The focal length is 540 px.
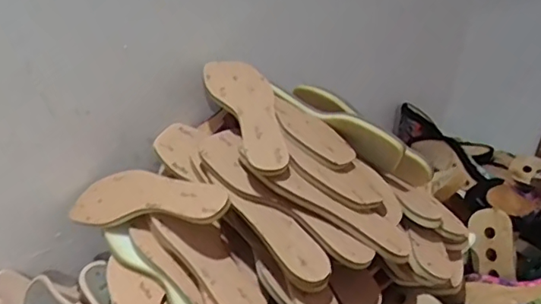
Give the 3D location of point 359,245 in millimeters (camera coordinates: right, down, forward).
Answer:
(99, 104, 599)

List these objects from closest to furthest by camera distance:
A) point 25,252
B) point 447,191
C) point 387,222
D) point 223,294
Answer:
point 223,294
point 387,222
point 25,252
point 447,191

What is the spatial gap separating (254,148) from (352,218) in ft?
0.47

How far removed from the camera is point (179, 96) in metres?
0.81

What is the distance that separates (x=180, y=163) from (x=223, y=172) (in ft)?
0.26

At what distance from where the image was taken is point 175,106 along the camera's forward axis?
2.674 ft

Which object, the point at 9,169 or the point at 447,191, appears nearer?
the point at 9,169

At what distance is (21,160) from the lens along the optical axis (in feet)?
2.27

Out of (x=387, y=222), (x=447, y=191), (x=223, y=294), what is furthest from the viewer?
(x=447, y=191)

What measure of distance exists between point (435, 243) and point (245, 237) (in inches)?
9.66

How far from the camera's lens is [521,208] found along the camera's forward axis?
2.897ft

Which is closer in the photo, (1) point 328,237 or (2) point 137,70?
(1) point 328,237

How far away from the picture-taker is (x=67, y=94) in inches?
26.77

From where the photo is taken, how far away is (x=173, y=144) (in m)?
0.73

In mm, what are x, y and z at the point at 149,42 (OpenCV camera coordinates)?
(-171, -154, 756)

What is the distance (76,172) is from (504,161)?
93.0 centimetres

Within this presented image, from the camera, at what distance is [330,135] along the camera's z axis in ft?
2.35

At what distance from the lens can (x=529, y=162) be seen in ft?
3.43

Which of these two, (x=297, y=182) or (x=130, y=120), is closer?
(x=297, y=182)

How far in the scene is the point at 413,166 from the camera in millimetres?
726

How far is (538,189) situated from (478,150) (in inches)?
13.13

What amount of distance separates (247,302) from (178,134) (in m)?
0.28

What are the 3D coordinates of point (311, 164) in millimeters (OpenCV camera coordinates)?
(50, 15, 655)
